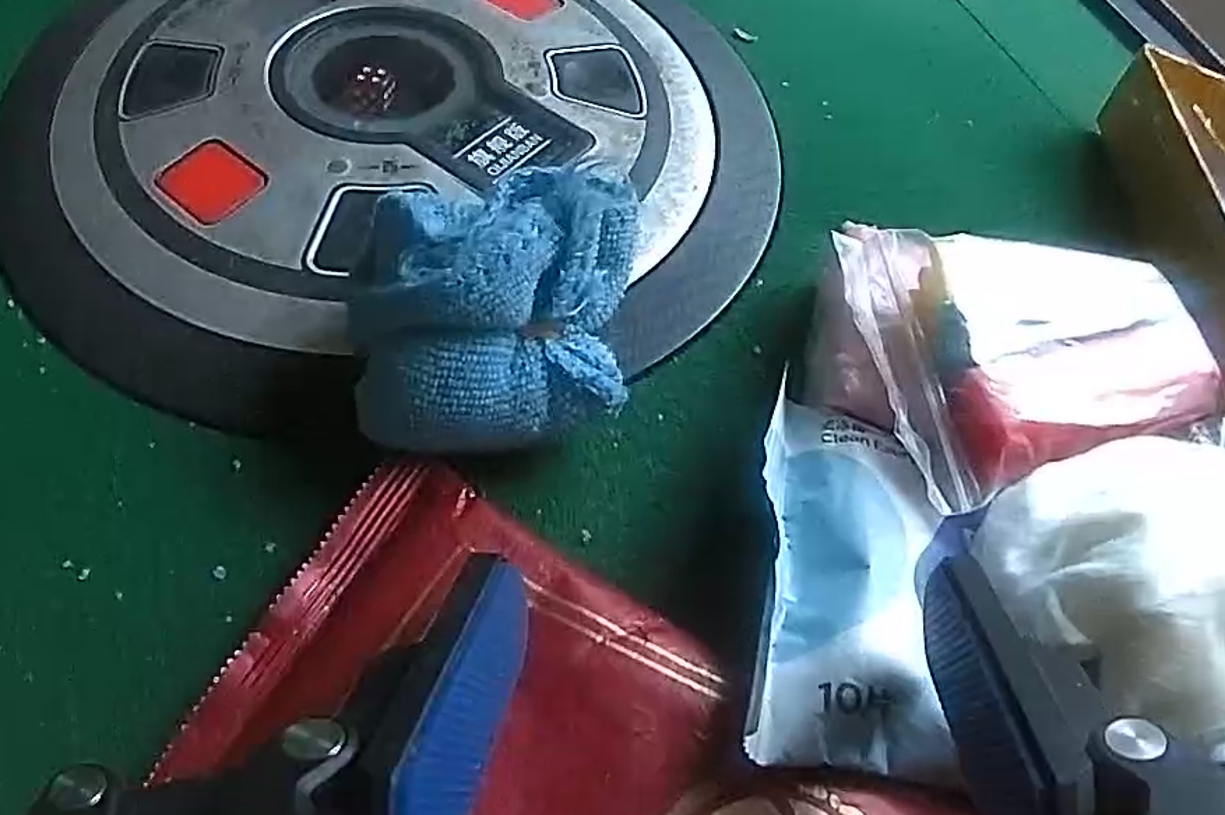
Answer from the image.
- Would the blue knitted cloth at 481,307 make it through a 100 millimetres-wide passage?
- Yes.
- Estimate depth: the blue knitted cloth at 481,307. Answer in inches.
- It's roughly 5.4 inches from the lens.
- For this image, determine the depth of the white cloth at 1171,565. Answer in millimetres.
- Somewhere near 122 millimetres.
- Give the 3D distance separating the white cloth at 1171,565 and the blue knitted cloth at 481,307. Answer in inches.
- roughly 4.7 inches
